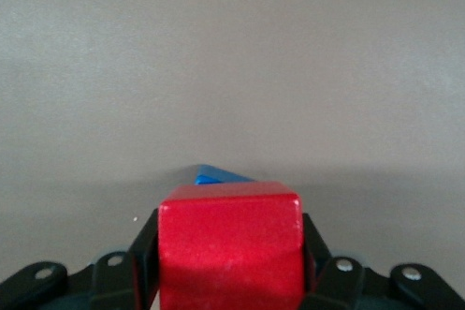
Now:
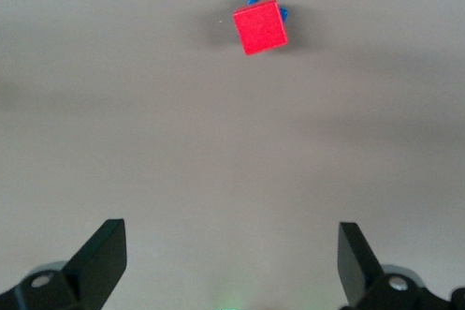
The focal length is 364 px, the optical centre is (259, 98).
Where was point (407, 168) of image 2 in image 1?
out of view
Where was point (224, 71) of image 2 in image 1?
out of view
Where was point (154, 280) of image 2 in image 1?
out of view
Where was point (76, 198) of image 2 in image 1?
out of view
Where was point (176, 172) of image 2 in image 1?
out of view
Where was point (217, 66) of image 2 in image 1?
out of view
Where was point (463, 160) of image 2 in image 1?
out of view
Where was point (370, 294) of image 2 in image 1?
on the gripper
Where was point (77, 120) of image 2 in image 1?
out of view
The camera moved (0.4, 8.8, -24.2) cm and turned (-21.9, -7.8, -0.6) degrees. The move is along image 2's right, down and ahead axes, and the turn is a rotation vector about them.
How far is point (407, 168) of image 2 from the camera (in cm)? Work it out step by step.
Match in image 1: out of view, so can't triangulate
Depth by eye ≈ 54.8 cm
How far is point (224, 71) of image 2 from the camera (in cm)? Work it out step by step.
Match in image 1: out of view, so can't triangulate
Depth by eye ≈ 50.8 cm
